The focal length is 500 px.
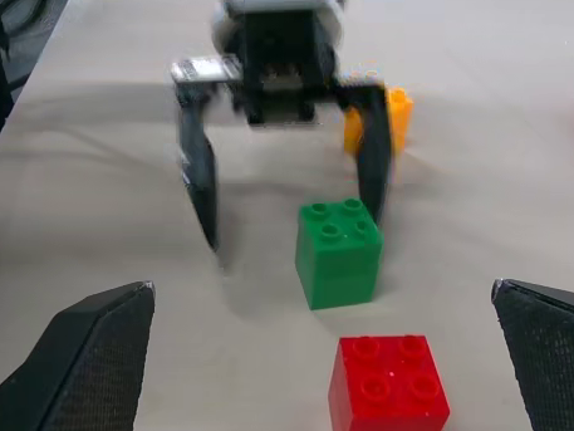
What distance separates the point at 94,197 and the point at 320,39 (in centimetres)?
14.9

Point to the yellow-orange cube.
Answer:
(396, 116)

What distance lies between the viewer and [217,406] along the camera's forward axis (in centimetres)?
17.9

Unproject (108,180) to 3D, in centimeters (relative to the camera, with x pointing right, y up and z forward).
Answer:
(-10.5, 2.1, 29.0)

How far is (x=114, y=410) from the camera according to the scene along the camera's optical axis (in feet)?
0.25

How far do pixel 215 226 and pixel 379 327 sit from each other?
0.284ft

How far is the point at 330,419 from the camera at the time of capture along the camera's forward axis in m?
0.18

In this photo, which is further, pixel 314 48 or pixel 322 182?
pixel 322 182

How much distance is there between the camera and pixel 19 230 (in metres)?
0.25

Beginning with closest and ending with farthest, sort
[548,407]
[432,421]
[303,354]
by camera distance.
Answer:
[548,407] < [432,421] < [303,354]

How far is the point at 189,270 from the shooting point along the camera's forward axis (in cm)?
23.4

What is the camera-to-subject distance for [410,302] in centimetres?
22.8

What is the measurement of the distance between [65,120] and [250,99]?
177mm

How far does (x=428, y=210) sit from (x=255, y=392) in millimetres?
151

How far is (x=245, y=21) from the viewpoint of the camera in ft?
0.71

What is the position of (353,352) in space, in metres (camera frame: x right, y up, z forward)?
(0.022, -0.045, 0.160)

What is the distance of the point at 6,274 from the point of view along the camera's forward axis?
228 millimetres

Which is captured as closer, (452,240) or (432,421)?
(432,421)
